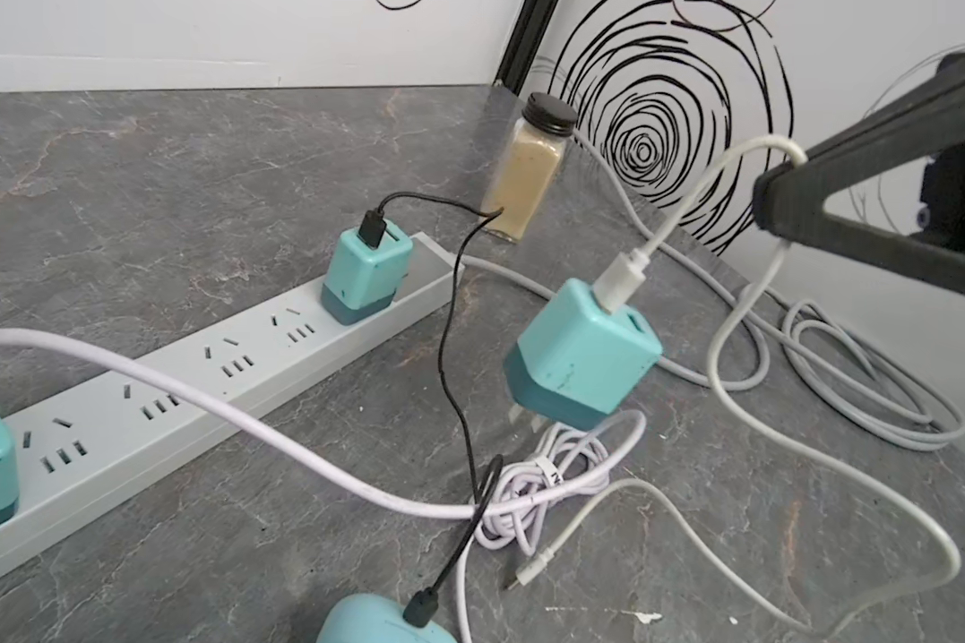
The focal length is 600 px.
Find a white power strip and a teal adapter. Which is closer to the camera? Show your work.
White power strip: pixel (120, 465), depth ≈ 24.6 cm
Teal adapter: pixel (366, 266), depth ≈ 31.2 cm
Depths: 24.6 < 31.2
Closer: white power strip
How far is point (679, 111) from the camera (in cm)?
68.3
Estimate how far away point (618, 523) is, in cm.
34.5
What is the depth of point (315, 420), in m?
0.327
